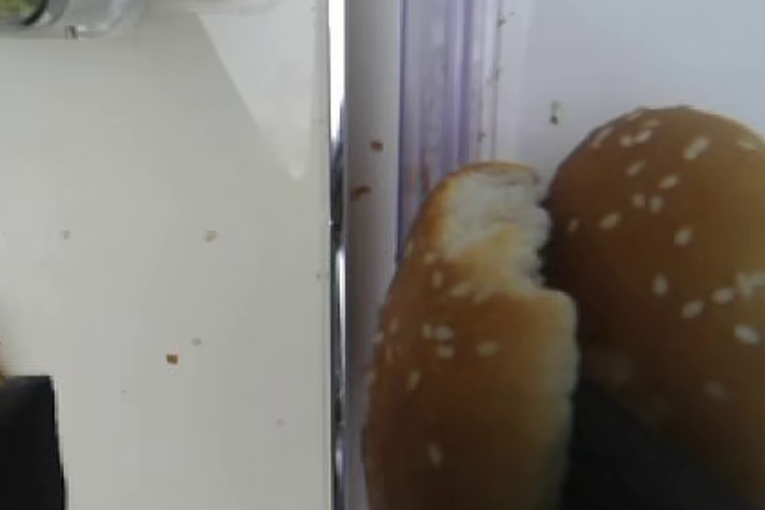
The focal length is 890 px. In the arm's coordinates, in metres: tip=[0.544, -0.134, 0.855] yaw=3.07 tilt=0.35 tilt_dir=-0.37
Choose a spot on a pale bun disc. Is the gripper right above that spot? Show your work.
Pale bun disc: at (693, 256)
Where the gripper would land: (424, 255)
Offset right in the image ≈ 0.046 m
Offset up in the image ≈ 0.026 m
Image right, in the arm's axes = (cos(yaw), sin(yaw)) = (cos(3.07), sin(3.07)) = (-0.997, 0.072)
Image up, in the arm's axes = (-sin(yaw), cos(yaw)) = (-0.072, -0.997)
Move = offset right · image right + offset up · image up = 0.046 · (-0.997, 0.072) + 0.026 · (-0.072, -0.997) = (-0.048, -0.023) m
New position = tip + move = (0.544, -0.134) + (-0.048, -0.023) = (0.496, -0.157) m
Distance to move = √((-0.048)² + (-0.023)²) = 0.053 m
Lined up (within 0.02 m)? 0.053 ≥ 0.02, so no
